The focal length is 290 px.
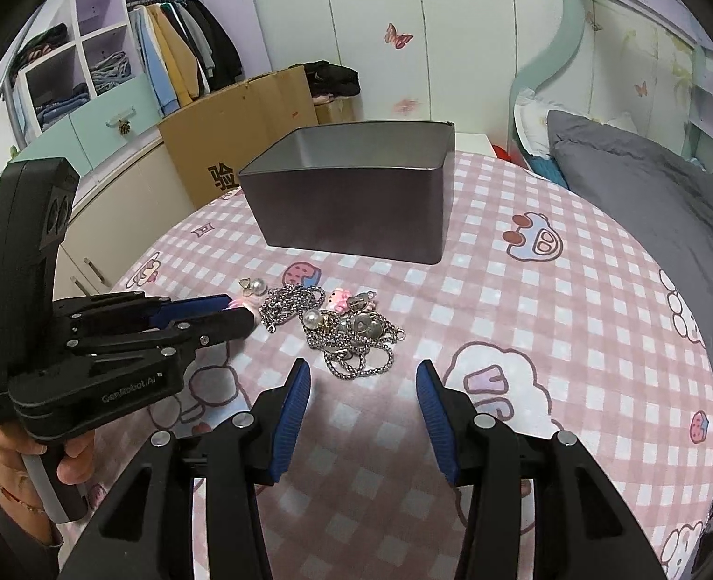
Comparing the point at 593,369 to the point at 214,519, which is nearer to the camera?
the point at 214,519

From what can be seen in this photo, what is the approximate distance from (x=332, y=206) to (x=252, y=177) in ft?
0.200

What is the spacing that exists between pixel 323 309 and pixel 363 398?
2.39 inches

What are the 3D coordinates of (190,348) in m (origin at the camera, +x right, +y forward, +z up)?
(-0.078, 0.118, -0.027)

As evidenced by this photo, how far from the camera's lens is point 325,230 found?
192mm

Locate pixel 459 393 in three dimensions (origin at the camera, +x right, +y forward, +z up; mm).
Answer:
(37, 94, -37)

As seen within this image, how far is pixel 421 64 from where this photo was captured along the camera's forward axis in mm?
946

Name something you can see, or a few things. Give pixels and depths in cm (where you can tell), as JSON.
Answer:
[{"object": "tablecloth", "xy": [548, 317], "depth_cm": 13.9}, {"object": "chains", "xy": [348, 336]}]

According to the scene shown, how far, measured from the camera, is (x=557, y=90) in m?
0.802

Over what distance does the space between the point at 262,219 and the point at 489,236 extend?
0.551ft

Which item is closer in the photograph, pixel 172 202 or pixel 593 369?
pixel 593 369

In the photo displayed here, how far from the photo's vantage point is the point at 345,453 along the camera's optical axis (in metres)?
0.114

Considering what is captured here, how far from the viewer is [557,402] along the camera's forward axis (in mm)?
107

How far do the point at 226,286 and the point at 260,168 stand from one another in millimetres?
91

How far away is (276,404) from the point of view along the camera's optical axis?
85mm

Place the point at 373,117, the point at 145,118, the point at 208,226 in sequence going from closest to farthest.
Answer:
1. the point at 208,226
2. the point at 145,118
3. the point at 373,117

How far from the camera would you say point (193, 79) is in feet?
2.508

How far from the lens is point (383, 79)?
104.3cm
